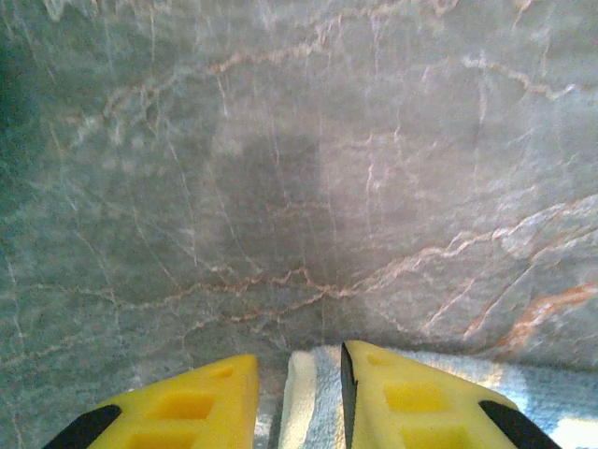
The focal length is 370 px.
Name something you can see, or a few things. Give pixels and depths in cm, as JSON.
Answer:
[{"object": "table", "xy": [448, 112], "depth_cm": 10.4}]

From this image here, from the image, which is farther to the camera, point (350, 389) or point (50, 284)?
point (50, 284)

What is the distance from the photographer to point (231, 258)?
0.105m

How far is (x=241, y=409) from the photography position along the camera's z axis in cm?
7.0

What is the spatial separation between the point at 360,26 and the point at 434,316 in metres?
0.087

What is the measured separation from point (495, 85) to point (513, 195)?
0.032 meters

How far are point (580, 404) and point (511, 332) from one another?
34mm

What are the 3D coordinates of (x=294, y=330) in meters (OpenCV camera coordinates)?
(0.000, 0.031, 0.109)

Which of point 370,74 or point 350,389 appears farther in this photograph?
point 370,74

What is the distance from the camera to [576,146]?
0.108 metres

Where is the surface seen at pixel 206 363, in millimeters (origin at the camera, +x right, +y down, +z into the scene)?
(-26, 41, 109)

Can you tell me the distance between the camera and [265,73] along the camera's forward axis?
0.099 metres

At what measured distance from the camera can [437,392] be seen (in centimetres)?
6.8

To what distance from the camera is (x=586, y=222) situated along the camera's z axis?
11.2 cm

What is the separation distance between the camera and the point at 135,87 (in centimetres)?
9.7

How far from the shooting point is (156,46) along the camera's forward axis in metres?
0.096

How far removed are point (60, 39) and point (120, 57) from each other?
0.050 ft
